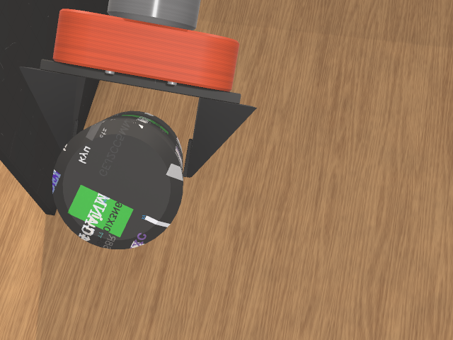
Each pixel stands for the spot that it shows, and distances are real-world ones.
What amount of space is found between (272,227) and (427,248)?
307mm

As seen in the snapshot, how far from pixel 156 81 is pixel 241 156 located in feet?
3.710

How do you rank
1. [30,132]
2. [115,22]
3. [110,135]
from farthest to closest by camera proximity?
[30,132]
[115,22]
[110,135]

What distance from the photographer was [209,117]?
39.3 cm

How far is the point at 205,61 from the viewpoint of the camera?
382 millimetres

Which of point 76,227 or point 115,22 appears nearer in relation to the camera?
point 76,227

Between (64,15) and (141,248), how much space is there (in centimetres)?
110.4

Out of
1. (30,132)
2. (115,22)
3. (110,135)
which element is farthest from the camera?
(30,132)

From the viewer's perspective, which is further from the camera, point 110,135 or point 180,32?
point 180,32

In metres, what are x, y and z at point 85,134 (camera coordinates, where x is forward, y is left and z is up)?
(0.338, 0.067, 0.017)

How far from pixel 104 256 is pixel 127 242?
1.140m

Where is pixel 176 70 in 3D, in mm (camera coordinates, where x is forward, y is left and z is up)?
(382, 27, 53)

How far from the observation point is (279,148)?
1.526m

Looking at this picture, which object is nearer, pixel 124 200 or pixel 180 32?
pixel 124 200

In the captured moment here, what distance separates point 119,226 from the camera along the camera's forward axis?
13.41 inches

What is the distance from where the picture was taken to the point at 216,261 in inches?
56.23

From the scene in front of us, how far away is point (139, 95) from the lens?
5.315 ft

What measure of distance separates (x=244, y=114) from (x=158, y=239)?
3.583ft

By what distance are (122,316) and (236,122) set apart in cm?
107.1

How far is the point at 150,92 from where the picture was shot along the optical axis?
1.621 metres

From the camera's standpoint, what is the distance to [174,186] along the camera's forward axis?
0.342 m

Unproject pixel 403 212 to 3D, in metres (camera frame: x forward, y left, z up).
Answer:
(1.435, -0.357, -0.086)

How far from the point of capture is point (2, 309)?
4.685 feet
